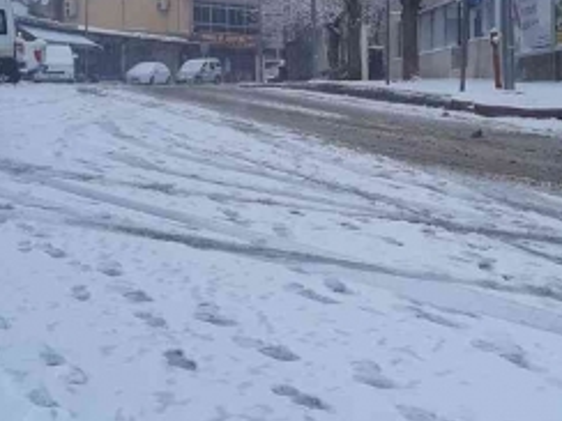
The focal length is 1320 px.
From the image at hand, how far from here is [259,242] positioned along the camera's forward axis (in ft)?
24.5

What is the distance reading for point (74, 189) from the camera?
10052 millimetres

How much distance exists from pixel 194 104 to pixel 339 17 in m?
30.4

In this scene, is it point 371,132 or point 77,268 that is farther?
point 371,132

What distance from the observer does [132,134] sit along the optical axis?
603 inches

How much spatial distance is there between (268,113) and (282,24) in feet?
153

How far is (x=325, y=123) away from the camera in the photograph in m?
17.7

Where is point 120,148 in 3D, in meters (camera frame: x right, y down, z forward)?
(-1.62, -0.63, 13.46)

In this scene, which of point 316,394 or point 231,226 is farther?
point 231,226

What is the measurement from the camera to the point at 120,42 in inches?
3105

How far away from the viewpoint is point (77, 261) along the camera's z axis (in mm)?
6891

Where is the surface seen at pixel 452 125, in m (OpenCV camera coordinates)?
(2.28, -1.13, 17.46)

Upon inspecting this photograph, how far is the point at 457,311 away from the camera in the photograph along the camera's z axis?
18.7ft

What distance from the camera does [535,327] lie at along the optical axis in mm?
5413

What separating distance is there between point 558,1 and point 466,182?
20805 millimetres

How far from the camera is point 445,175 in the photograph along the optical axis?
10.8 meters

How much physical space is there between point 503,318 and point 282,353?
3.57 ft

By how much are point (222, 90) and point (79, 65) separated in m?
42.1

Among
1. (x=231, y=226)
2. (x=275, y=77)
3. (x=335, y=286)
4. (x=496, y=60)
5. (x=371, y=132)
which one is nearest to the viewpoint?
(x=335, y=286)

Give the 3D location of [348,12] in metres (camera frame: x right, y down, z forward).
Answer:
(2.37, -6.91, 45.79)

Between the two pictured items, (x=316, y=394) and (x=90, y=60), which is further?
(x=90, y=60)

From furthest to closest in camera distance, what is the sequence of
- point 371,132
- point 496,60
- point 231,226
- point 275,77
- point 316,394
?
1. point 275,77
2. point 496,60
3. point 371,132
4. point 231,226
5. point 316,394

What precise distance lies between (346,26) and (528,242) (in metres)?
42.0
